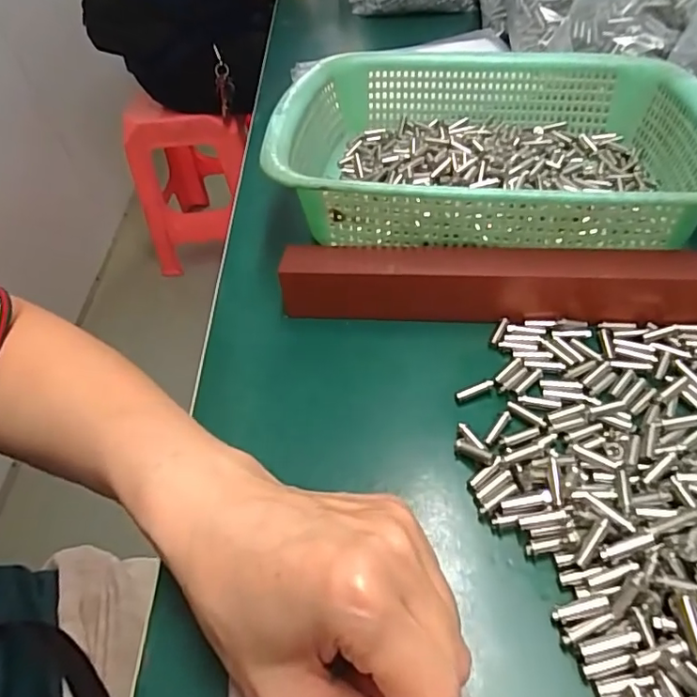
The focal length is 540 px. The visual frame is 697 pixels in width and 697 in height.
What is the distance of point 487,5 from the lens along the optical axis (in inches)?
25.61

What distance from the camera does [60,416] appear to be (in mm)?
263

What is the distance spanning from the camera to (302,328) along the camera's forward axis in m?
0.34

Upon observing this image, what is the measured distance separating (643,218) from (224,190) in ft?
5.71

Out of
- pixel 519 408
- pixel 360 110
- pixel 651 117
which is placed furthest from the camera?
pixel 360 110

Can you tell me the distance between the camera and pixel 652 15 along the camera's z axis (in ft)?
1.37

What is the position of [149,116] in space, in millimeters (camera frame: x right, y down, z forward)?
(-498, -587, 1305)

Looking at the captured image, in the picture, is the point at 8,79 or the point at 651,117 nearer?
the point at 651,117

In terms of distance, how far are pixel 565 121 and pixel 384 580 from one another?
1.363 feet

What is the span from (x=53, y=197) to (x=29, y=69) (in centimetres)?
33.1

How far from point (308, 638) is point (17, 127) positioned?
1.60 m

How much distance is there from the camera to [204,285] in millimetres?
1608

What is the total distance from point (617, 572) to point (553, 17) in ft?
1.84

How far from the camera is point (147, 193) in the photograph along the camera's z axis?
57.14 inches

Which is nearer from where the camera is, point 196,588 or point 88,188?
point 196,588

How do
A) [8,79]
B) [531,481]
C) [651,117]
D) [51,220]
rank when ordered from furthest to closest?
[51,220] → [8,79] → [651,117] → [531,481]

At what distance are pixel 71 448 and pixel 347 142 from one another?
32.3 cm

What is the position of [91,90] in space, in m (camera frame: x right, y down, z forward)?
(-0.639, -0.648, 1.290)

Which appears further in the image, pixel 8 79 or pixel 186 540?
pixel 8 79

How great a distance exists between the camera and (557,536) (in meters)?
0.23

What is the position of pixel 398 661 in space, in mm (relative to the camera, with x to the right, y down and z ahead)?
(15, 85, 168)

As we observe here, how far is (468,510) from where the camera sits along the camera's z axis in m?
0.25

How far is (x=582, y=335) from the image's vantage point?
0.999ft
